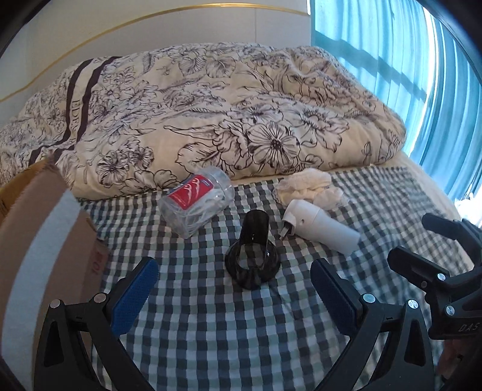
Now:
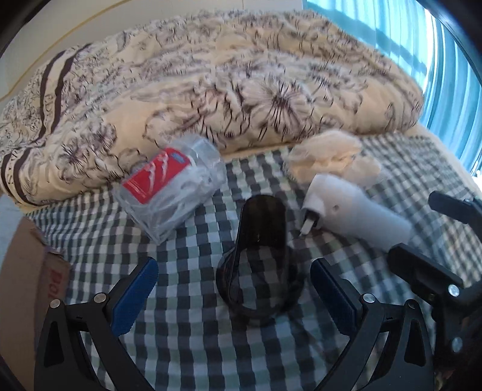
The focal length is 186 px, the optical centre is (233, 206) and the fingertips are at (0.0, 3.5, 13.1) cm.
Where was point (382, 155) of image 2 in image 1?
[353, 185]
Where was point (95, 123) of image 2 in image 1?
[132, 142]
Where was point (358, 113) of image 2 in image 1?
[337, 152]
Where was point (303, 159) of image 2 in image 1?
[286, 188]
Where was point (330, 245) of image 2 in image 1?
[300, 245]
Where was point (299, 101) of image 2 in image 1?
[290, 144]
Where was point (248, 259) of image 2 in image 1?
[245, 250]
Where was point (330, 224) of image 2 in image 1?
[300, 232]
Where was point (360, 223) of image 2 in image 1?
[321, 233]
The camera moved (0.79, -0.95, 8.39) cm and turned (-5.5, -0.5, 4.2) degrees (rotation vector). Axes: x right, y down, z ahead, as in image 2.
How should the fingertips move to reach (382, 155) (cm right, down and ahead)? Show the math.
In image 1: (353, 185)
Lens distortion: too large to triangulate
Depth ≈ 17.7 cm
Right of the camera ≈ 19.4 cm
Down from the camera ≈ -6.6 cm
From the fingertips = (right, down, depth) - fingertips = (19.4, -6.6, 17.7) - (0.0, 3.5, 13.1) = (19.4, -10.1, 4.6) cm
Would the fingertips close on that exact spot? no
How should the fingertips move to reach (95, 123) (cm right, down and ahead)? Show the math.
In image 1: (132, 142)
Lens distortion: too large to triangulate
Depth ≈ 18.8 cm
Right of the camera ≈ -19.5 cm
Down from the camera ≈ -11.7 cm
From the fingertips = (right, down, depth) - fingertips = (-19.5, -11.7, 18.8) - (0.0, 3.5, 13.1) = (-19.5, -15.2, 5.7) cm
Would the fingertips close on that exact spot? no
